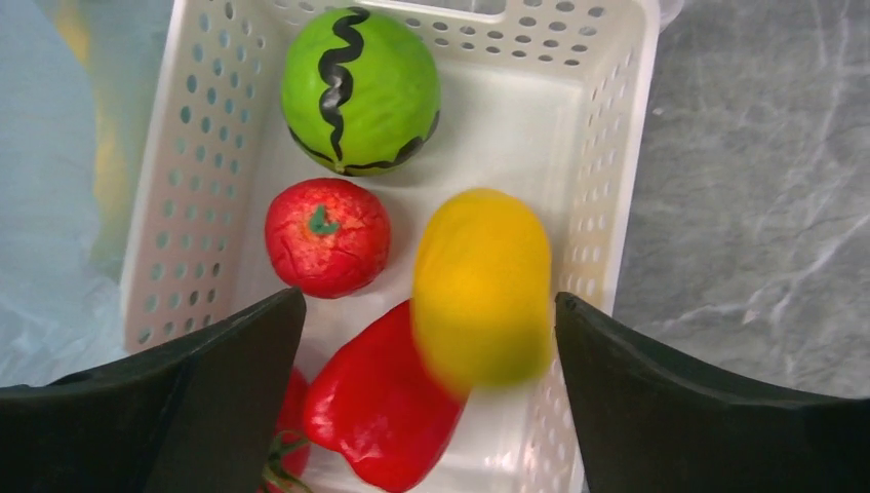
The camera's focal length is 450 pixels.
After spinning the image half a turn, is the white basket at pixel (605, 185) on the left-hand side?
yes
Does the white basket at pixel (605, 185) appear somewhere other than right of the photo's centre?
no
